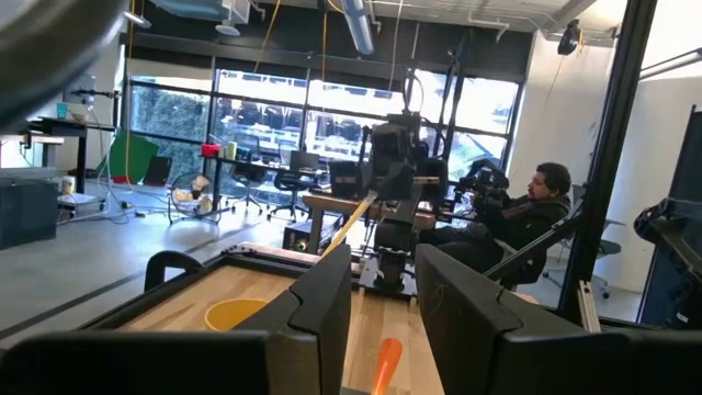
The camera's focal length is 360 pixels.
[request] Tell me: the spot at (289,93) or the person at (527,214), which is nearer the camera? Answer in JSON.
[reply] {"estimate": "person at (527,214)"}
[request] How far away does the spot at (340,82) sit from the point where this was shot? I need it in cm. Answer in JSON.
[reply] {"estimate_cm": 442.7}
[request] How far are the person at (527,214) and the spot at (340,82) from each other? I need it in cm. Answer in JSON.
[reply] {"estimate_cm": 303.0}
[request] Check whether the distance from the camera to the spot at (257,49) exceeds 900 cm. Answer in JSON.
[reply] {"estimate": false}
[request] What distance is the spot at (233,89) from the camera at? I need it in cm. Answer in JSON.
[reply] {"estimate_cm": 460.2}
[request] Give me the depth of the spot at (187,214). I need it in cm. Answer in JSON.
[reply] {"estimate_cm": 438.3}
